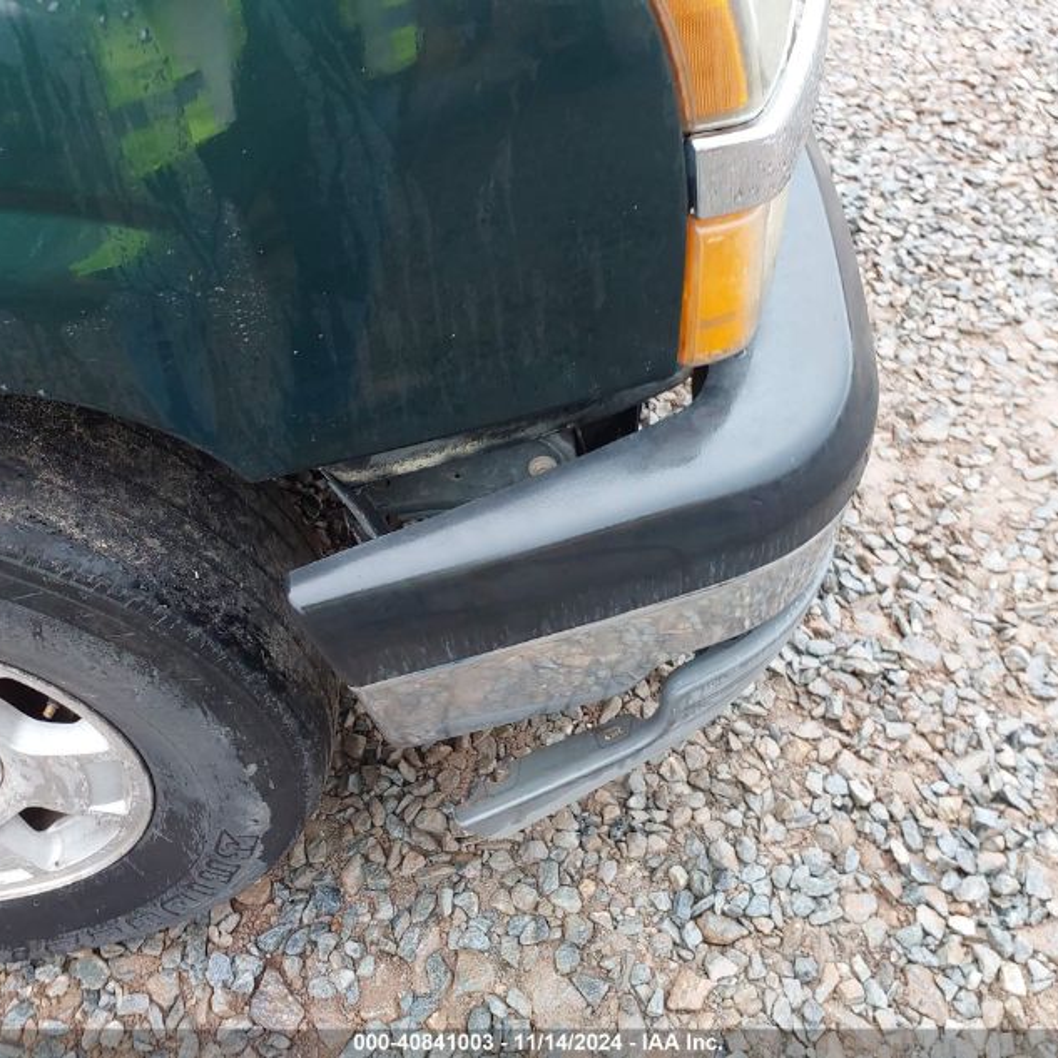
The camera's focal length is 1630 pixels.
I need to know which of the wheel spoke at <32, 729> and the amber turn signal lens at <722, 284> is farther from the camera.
The wheel spoke.
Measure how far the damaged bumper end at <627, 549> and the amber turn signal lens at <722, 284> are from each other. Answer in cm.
~23 centimeters.
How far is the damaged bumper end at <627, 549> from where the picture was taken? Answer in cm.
~134 centimeters.
